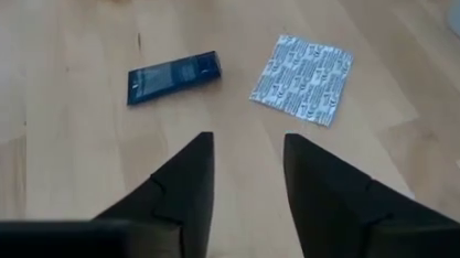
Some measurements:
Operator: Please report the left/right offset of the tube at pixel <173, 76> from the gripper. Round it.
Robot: 0.06 metres left to line up with the tube at pixel <173, 76>.
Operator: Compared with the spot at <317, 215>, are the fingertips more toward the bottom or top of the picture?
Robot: The fingertips are nearer the top of the picture than the spot at <317, 215>.
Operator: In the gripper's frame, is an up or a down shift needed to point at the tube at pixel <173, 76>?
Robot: For pointing at the tube at pixel <173, 76>, the required vertical shift in gripper coordinates is down.
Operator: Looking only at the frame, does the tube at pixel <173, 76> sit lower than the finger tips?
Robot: No.
